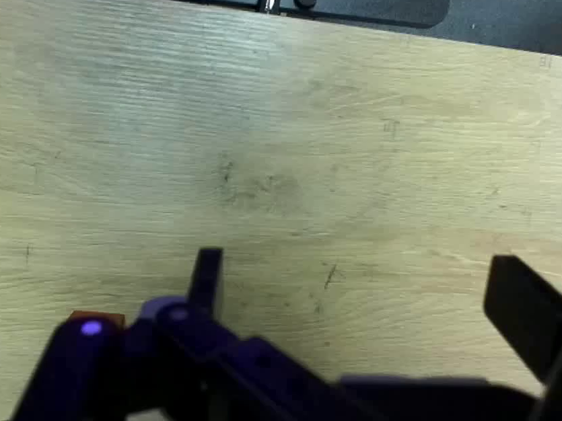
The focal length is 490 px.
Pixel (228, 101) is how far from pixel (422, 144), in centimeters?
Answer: about 16.3 centimeters
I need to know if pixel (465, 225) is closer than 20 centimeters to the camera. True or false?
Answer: false
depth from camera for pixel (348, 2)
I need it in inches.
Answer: about 39.4 inches
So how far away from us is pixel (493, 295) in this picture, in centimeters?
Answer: about 16.0 centimeters
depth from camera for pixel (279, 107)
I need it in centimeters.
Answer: about 39.2 centimeters
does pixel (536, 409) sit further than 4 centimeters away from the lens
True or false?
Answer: true
